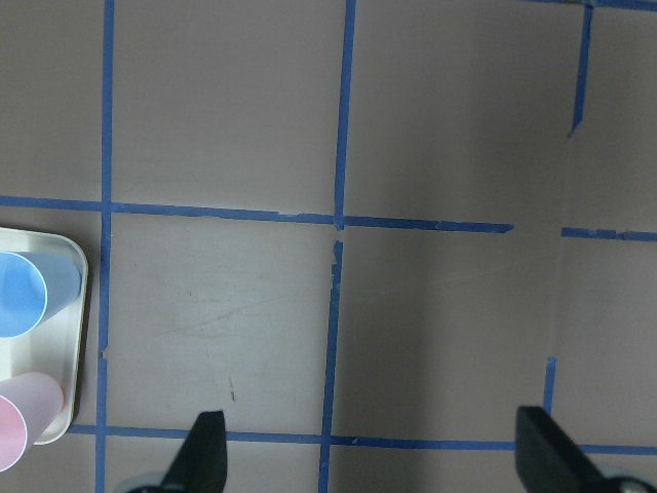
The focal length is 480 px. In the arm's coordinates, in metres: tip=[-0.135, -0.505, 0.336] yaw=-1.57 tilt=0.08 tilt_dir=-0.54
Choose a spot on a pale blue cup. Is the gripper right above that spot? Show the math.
Pale blue cup: pixel (24, 297)
Spot straight below the gripper: (332, 288)
Error right in the image ~ -0.310 m
Error up in the image ~ 0.001 m
Image right, in the arm's axes = (cos(yaw), sin(yaw)) = (cos(-1.57), sin(-1.57)) = (0.001, -1.000)
Image up, in the arm's axes = (-sin(yaw), cos(yaw)) = (1.000, 0.001)
Move = error right * image right + error up * image up = -0.310 * (0.001, -1.000) + 0.001 * (1.000, 0.001) = (0.001, 0.310) m
Target = tip + move = (-0.135, -0.505) + (0.001, 0.310) = (-0.134, -0.195) m
Length of the move = sqrt(0.001**2 + 0.310**2) = 0.310 m
Lined up (within 0.02 m)? 0.310 >= 0.02, so no
